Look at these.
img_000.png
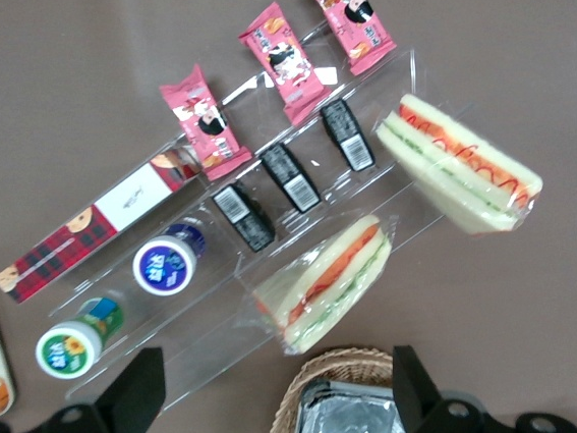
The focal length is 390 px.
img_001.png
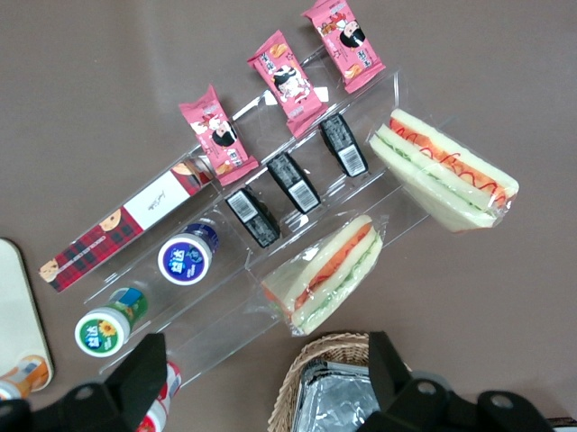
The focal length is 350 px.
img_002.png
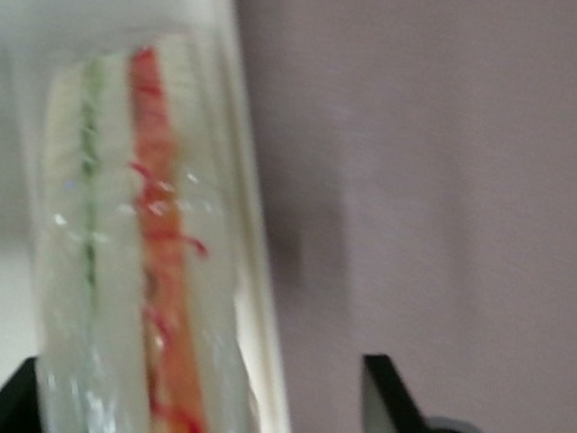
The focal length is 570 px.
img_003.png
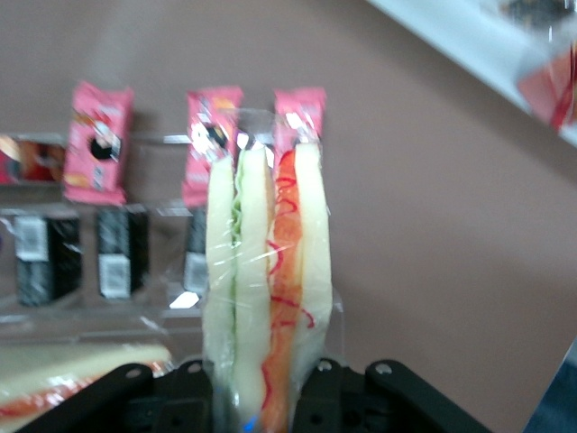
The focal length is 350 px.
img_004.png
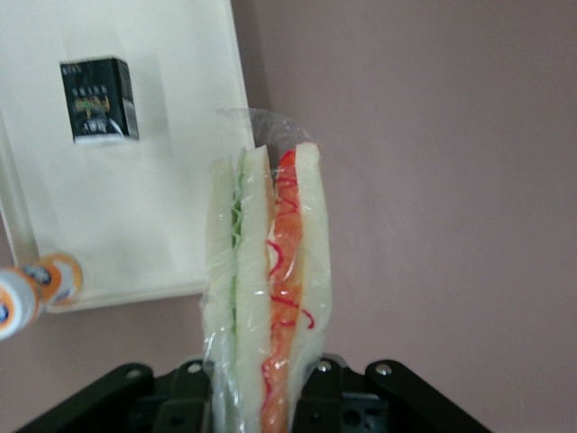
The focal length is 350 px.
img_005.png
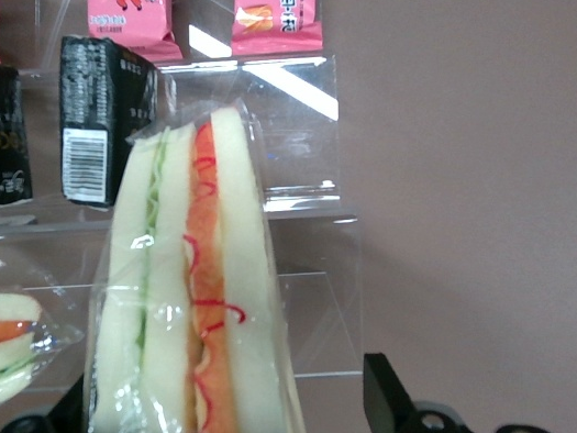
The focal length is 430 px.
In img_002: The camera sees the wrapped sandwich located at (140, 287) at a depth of 12.6 centimeters.
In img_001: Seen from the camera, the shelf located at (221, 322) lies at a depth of 56.8 centimeters.
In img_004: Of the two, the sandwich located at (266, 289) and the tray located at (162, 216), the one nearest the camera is the sandwich.
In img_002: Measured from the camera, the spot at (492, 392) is 23.9 centimeters away.
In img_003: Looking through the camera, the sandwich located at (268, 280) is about 11.2 centimeters away.
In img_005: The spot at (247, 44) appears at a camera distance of 26.3 centimeters.
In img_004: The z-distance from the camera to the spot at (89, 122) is 31.3 centimeters.
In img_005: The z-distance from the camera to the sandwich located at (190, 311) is 12.3 centimeters.
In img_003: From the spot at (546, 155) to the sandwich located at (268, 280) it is 51.7 centimeters.
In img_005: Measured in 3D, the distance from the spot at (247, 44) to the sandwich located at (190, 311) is 19.5 centimeters.
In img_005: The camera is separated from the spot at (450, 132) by 33.3 centimeters.
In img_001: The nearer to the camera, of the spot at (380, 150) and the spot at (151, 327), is the spot at (380, 150).
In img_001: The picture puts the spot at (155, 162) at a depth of 52.5 centimeters.
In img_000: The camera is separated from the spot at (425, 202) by 53.1 centimeters.
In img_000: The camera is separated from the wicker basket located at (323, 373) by 55.7 centimeters.
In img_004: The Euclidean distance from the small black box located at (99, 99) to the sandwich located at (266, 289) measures 28.1 centimeters.
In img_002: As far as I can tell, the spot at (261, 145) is 20.9 centimeters from the camera.
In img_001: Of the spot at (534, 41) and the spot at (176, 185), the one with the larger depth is the spot at (534, 41).
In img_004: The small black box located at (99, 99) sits 31.0 centimeters from the camera.
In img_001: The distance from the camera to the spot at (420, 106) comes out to 51.8 centimeters.
